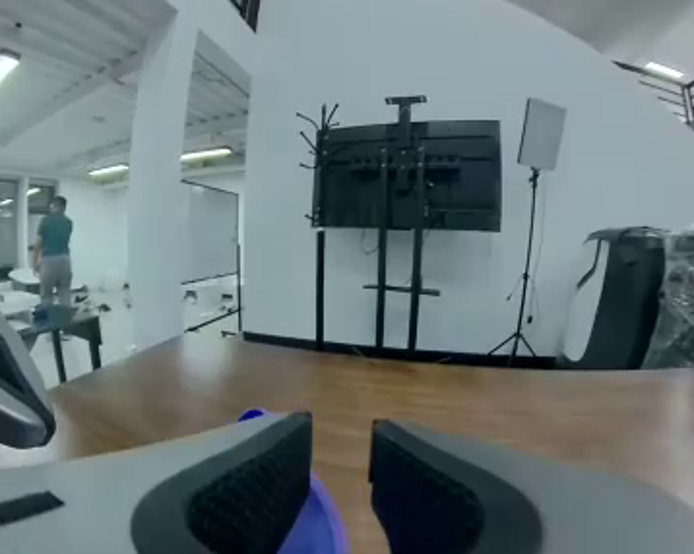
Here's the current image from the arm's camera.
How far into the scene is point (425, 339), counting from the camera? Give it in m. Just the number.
2.037

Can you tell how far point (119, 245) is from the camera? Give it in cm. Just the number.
447.6

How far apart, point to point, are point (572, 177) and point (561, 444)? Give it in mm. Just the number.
2102

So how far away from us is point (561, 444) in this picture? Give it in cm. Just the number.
22.5

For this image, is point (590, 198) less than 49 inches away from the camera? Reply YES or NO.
NO

